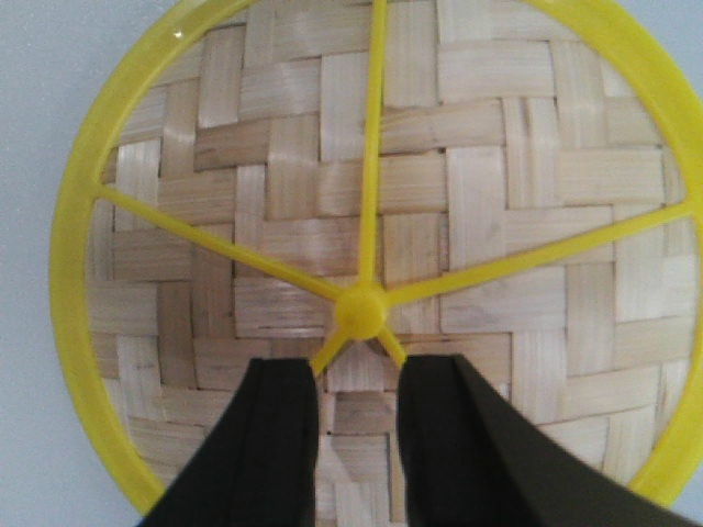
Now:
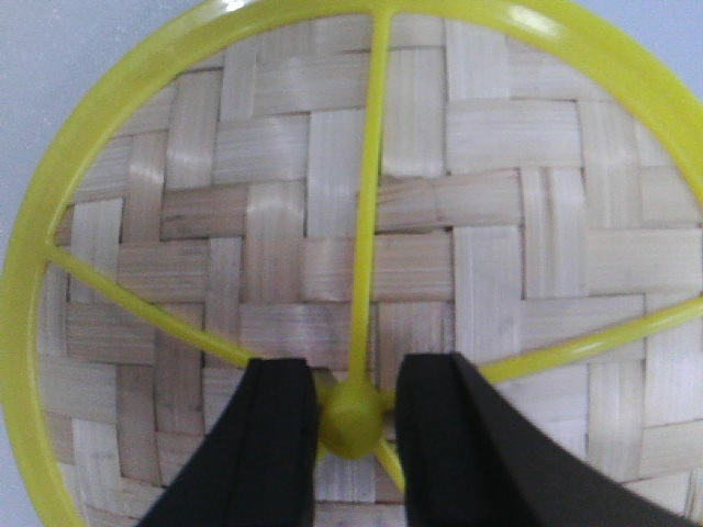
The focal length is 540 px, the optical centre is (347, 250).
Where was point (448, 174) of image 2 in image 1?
[440, 103]
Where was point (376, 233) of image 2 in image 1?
[380, 155]
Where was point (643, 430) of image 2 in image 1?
[616, 326]
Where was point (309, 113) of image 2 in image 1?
[320, 57]
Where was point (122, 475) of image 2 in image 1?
[161, 383]
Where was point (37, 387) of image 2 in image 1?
[85, 309]
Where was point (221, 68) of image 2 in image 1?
[244, 24]
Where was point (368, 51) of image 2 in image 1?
[369, 4]
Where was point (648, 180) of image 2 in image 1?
[613, 108]
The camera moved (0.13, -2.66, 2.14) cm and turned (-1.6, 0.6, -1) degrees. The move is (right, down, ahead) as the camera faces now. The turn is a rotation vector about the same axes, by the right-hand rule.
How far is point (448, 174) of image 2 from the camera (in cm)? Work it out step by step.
Same point in image 1: (440, 103)
Lens distortion: small
With the camera's turn undone = (440, 103) rotated by (1.6, -0.6, 1) degrees = (438, 89)
Shift in y = 89 - 174 = -85 px
Pixels from centre = 89 - 250 = -161 px
Depth = (focal length * move down - pixels from centre * move ahead) / shift = (540 * (-2.66) - (-161) * 2.14) / (-85) = (-1436.4 - (-344.54)) / (-85) = -1091.86 / (-85) = 12.8 cm
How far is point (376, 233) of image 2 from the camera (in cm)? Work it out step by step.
Same point in image 1: (380, 155)
Lens distortion: small
With the camera's turn undone = (380, 155) rotated by (1.6, -0.6, 1) degrees = (376, 140)
Shift in y = 140 - 233 = -93 px
Pixels from centre = 140 - 250 = -110 px
Depth = (focal length * move down - pixels from centre * move ahead) / shift = (540 * (-2.66) - (-110) * 2.14) / (-93) = (-1436.4 - (-235.4)) / (-93) = -1201 / (-93) = 12.9 cm
